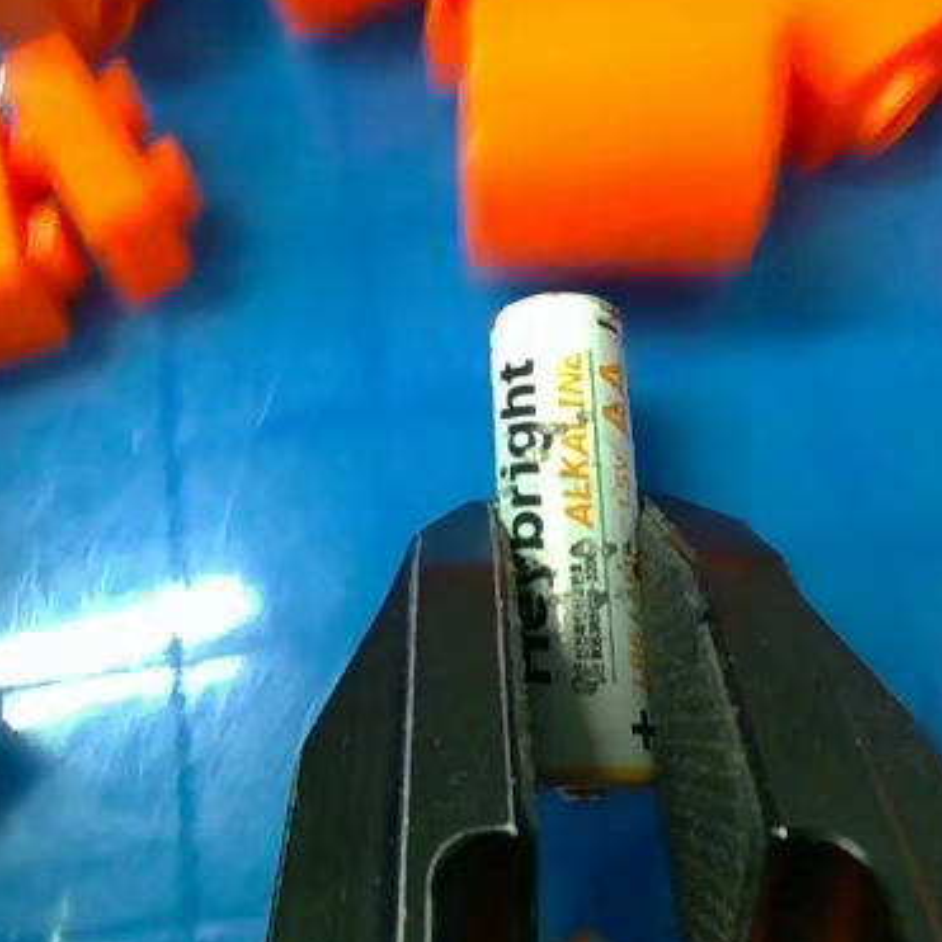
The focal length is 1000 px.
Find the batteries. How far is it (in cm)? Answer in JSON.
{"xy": [559, 392], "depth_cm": 10.0}
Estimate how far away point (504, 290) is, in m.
0.13
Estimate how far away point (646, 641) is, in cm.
9.2
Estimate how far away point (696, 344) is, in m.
0.12
